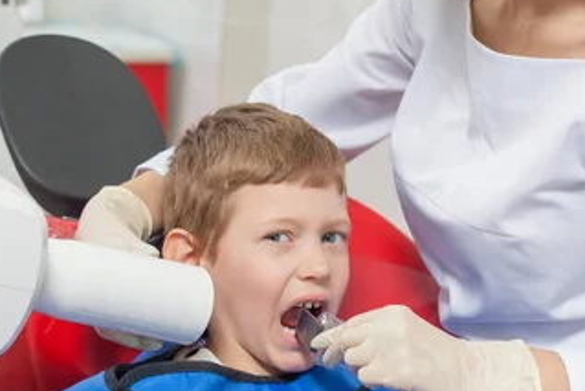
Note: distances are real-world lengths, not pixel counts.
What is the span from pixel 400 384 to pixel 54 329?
49cm

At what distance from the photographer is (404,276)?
1816mm

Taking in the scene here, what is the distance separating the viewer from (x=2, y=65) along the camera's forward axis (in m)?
2.08

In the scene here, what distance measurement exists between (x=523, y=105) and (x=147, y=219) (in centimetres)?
49

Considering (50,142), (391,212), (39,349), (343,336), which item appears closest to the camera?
(343,336)

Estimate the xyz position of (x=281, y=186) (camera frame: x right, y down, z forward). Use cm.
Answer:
(-1, -1, 160)

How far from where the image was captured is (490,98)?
159 centimetres

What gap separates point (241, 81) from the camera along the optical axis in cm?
384

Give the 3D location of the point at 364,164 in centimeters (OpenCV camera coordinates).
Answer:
(17, -7, 337)

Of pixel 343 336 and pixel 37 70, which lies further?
pixel 37 70

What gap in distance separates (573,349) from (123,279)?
18.2 inches

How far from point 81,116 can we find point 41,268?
0.82 metres

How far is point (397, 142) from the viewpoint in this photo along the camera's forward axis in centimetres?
171

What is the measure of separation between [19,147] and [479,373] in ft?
2.88

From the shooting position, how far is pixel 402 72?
187 centimetres

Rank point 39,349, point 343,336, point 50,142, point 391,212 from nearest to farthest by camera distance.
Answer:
point 343,336
point 39,349
point 50,142
point 391,212

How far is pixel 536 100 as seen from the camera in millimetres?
1528

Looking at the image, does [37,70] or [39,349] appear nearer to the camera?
[39,349]

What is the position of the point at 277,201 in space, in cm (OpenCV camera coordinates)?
(-2, 1, 159)

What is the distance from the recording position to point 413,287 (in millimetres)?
1800

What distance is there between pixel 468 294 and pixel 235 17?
7.48ft

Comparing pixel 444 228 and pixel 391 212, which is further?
pixel 391 212

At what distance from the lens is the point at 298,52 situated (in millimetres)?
3683
